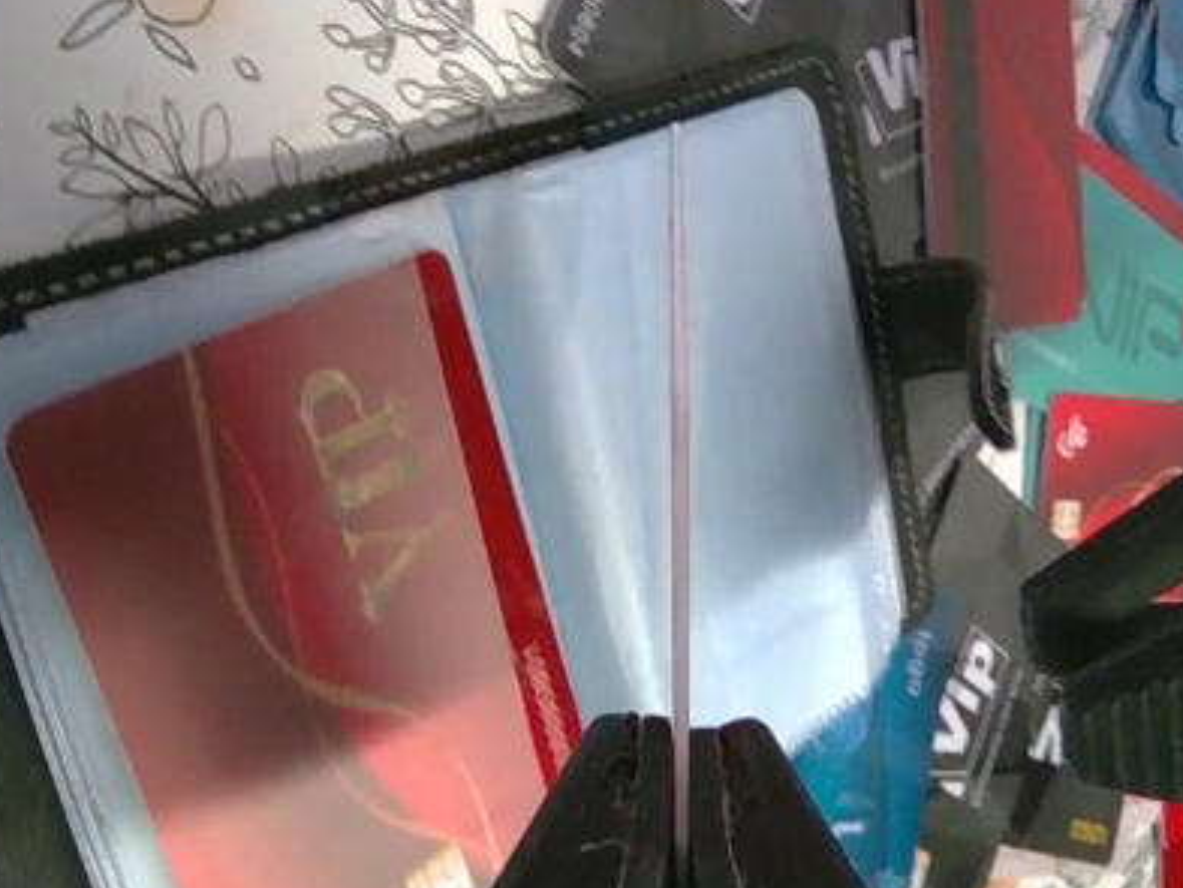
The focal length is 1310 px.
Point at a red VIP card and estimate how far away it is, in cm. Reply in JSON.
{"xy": [266, 486], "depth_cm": 14.0}
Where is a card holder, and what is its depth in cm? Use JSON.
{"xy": [534, 200], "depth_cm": 16.3}
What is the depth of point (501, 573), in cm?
16.2
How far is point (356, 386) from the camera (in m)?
0.15
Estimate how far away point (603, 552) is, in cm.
17.3
